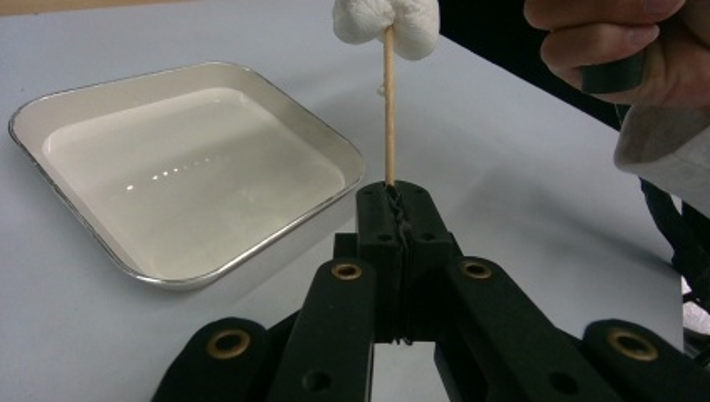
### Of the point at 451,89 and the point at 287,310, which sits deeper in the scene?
The point at 451,89

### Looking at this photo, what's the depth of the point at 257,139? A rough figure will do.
25 cm

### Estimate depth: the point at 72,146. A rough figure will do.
20 cm

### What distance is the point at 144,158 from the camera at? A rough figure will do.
21 cm

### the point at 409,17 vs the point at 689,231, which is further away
The point at 689,231

